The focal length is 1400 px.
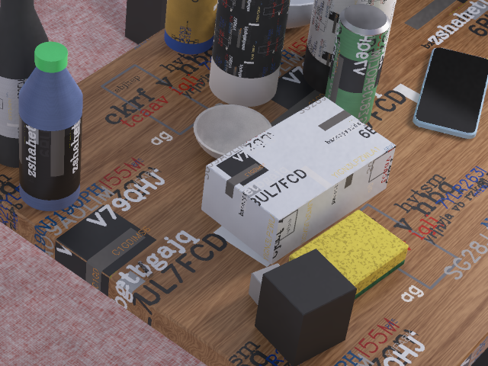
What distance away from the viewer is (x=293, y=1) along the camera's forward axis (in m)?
1.68

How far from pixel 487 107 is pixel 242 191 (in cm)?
37.4

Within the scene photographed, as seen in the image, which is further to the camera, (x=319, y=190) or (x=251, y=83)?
(x=251, y=83)

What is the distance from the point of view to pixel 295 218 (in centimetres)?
134.1

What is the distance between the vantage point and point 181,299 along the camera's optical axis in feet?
4.31

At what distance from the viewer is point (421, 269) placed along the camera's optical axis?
4.513ft

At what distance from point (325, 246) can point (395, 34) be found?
406mm

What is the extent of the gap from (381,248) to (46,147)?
336mm

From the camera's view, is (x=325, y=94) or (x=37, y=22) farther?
(x=325, y=94)

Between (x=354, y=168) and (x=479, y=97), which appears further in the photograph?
(x=479, y=97)

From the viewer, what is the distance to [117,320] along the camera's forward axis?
2515mm

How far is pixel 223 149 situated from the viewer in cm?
147.0

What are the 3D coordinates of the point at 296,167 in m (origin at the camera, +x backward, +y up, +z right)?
(-1.375, 0.015, 0.051)

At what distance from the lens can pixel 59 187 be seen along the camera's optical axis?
1.36m

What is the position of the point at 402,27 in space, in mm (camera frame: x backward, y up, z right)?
(-1673, 187, 189)

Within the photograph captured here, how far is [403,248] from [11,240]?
55.44 inches

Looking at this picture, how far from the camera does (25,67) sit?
1339 millimetres

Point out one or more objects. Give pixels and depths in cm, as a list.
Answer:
- phone (452, 93): 157.5 cm
- box (304, 307): 122.4 cm
